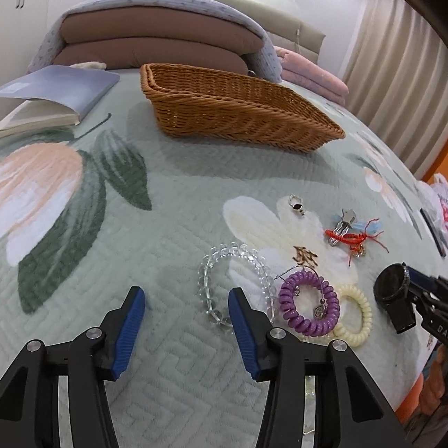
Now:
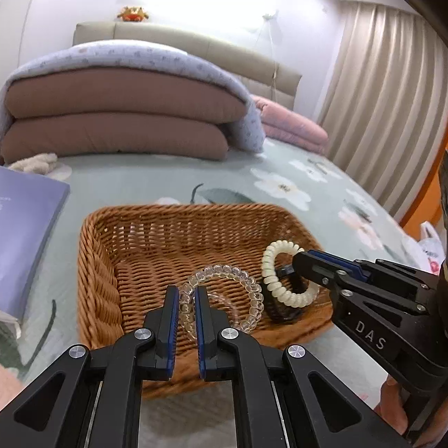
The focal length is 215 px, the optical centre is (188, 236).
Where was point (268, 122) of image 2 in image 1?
[289, 69]
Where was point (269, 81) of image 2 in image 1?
[292, 37]
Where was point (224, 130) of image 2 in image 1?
[246, 60]
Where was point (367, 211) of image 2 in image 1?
[379, 148]
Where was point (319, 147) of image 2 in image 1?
[339, 98]
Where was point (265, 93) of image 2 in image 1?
[289, 47]
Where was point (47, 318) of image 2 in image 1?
[103, 119]
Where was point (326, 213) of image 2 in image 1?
hidden
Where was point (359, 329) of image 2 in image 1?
on the gripper
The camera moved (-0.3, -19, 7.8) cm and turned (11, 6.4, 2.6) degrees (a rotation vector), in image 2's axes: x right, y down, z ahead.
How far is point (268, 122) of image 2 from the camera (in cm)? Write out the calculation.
In image 1: (289, 69)
Lens distortion: too large to triangulate
Depth ≈ 106.7 cm
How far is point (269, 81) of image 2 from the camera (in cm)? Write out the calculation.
In image 1: (292, 37)
Lens distortion: too large to triangulate
Depth ≈ 135.7 cm
